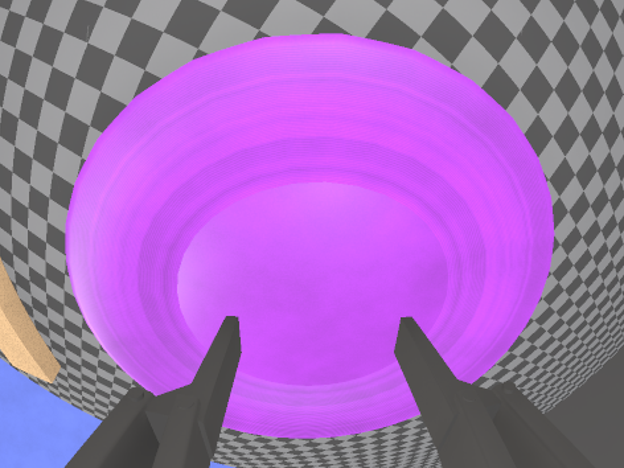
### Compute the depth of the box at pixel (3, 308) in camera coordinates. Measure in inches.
~4.9 in

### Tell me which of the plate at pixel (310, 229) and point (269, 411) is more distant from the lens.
point (269, 411)

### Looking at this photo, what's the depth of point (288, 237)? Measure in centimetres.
~12.1 cm

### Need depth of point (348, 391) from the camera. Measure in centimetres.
~18.0 cm

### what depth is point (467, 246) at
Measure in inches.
~4.8 in

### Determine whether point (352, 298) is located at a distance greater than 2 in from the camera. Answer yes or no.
yes

